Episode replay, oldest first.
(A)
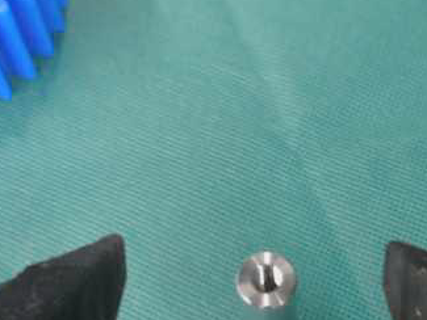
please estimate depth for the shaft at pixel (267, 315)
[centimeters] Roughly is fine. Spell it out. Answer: Sixteen centimetres
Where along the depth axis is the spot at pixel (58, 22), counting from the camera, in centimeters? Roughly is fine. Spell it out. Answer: Twenty-six centimetres
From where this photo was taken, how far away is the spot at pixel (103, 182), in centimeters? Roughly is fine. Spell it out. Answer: Twenty-three centimetres
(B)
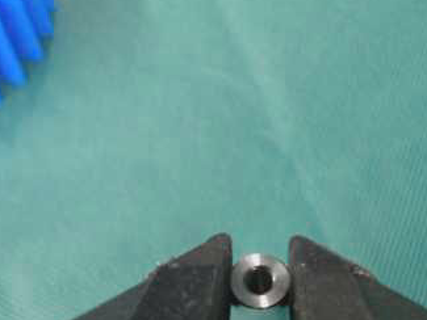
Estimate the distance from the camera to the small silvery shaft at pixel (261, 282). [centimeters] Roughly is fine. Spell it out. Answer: Fifteen centimetres
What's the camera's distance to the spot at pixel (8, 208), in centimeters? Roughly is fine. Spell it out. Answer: Twenty-three centimetres
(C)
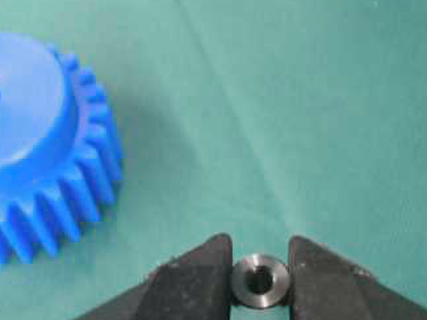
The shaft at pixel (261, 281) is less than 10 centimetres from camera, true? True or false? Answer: False
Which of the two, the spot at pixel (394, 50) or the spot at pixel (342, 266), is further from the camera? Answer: The spot at pixel (394, 50)
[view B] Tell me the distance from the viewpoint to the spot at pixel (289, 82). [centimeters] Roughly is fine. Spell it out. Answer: Twenty-five centimetres
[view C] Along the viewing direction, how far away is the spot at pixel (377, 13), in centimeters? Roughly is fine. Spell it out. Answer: Thirty-six centimetres
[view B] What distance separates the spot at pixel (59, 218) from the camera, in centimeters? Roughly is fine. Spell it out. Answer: Twenty-three centimetres
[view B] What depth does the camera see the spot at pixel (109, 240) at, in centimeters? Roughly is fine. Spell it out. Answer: Twenty-two centimetres
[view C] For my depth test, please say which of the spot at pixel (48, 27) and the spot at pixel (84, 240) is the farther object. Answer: The spot at pixel (48, 27)
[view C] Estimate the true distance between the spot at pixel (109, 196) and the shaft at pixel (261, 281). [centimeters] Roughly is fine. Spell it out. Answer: Sixteen centimetres
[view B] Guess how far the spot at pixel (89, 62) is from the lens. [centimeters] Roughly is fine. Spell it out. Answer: Twenty-six centimetres
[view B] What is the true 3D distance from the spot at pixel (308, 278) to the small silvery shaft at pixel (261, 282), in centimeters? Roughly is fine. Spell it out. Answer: Three centimetres
